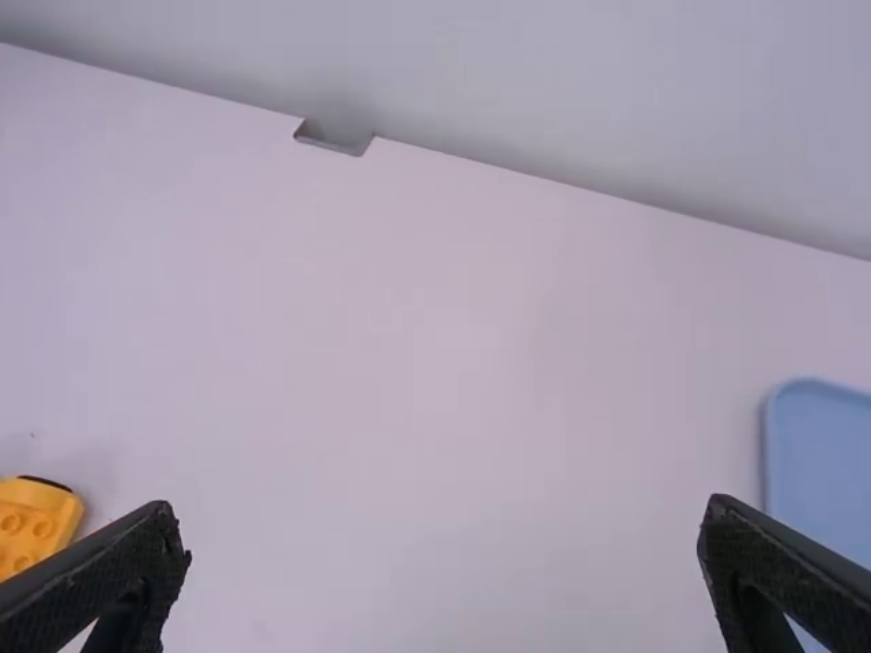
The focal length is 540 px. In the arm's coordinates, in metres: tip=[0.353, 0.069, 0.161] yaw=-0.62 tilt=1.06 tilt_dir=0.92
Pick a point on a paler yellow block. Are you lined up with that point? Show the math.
Paler yellow block: at (41, 510)
Where the gripper would land if lowered straight down: (417, 638)
Offset right in the image ≈ -0.184 m
Offset up in the image ≈ 0.051 m
Image right, in the arm's axes = (cos(yaw), sin(yaw)) = (cos(-0.62), sin(-0.62)) = (0.814, -0.581)
Image up, in the arm's axes = (-sin(yaw), cos(yaw)) = (0.581, 0.814)
Move = offset right × image right + offset up × image up = -0.184 × (0.814, -0.581) + 0.051 × (0.581, 0.814) = (-0.120, 0.148) m
Goal = tip + move = (0.353, 0.069) + (-0.120, 0.148) = (0.233, 0.217) m
Distance to move = √((-0.120)² + 0.148²) = 0.191 m
Lined up (within 0.02 m)? 0.191 ≥ 0.02, so no
